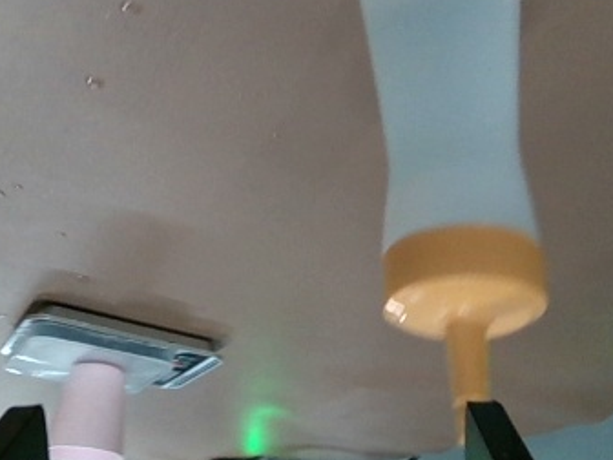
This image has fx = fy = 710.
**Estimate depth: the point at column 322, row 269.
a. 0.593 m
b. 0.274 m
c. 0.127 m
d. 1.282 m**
a

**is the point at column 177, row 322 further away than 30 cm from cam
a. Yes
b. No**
a

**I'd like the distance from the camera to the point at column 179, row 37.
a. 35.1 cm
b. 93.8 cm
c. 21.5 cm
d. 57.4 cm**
a

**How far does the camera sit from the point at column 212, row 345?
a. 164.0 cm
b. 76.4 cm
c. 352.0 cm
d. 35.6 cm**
b

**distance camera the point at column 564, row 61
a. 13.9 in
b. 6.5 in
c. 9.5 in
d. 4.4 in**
a

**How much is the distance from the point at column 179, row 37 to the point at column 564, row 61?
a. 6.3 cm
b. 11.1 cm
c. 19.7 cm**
c

